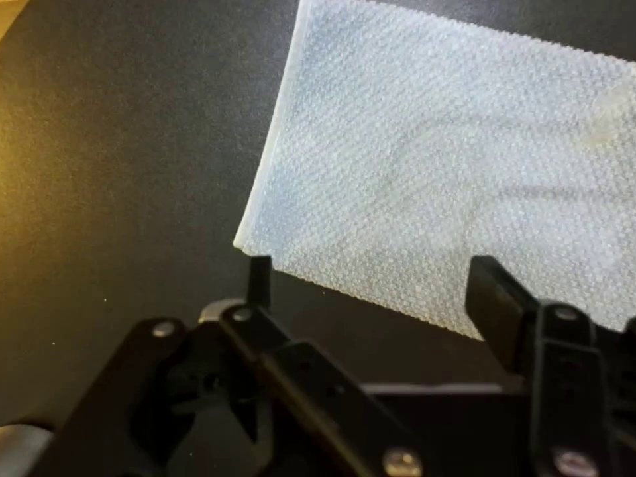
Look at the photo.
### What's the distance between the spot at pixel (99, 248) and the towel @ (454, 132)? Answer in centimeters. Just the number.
25.7

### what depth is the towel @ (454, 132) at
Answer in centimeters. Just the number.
30.4

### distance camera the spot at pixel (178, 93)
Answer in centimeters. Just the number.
32.5

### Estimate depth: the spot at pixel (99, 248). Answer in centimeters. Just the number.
34.5

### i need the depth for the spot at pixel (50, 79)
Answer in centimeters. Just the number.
33.6

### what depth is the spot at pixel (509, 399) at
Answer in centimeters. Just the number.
9.8

